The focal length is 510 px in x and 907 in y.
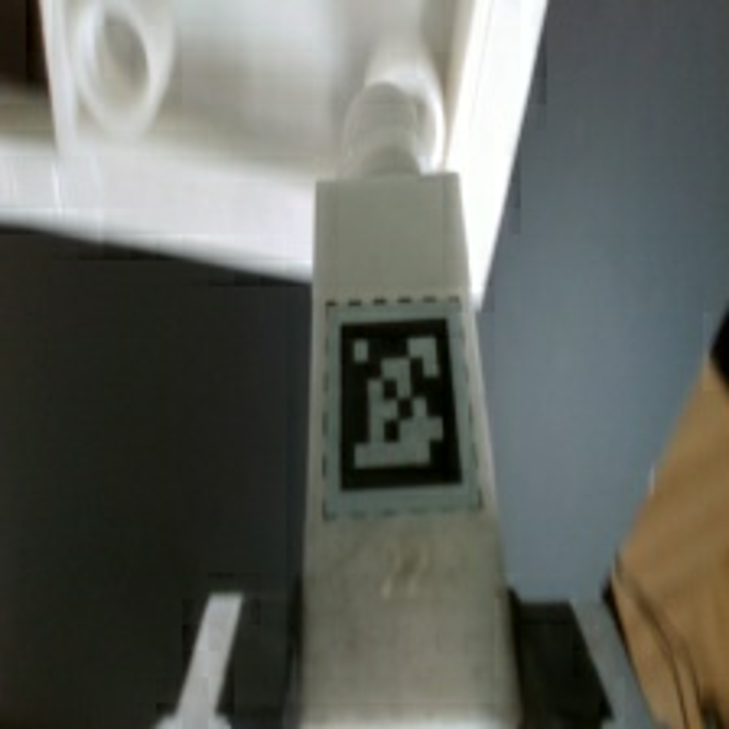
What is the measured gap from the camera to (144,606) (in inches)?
14.98

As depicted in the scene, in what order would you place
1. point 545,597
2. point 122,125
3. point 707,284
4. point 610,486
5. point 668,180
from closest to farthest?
1. point 122,125
2. point 668,180
3. point 707,284
4. point 610,486
5. point 545,597

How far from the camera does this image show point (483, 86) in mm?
209

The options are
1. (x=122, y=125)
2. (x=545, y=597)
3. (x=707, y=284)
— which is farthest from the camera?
(x=545, y=597)

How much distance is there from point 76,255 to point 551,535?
31.6 centimetres

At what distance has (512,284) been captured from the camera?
0.931ft

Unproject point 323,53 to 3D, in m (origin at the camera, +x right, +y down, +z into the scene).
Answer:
(-0.020, -0.076, 0.227)

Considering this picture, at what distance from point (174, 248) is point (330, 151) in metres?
0.088

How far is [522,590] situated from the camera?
1.298ft

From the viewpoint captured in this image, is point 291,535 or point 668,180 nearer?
point 668,180

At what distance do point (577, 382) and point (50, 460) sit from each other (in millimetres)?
325

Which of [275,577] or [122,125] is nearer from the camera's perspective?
[122,125]

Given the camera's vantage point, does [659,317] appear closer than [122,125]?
No

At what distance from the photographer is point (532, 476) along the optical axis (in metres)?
0.345

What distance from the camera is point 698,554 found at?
60.85 inches

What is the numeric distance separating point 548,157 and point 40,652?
414 millimetres

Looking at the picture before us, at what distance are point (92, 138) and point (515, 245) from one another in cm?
20.3

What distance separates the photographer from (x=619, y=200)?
0.266 meters

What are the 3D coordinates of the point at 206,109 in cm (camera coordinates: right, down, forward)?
(-7.3, -6.3, 23.2)

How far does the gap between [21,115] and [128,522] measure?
0.560ft

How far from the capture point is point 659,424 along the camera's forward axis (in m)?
0.331

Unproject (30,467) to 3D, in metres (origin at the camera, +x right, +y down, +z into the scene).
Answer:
(-0.210, 0.038, 0.320)

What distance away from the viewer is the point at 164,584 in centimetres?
37.2
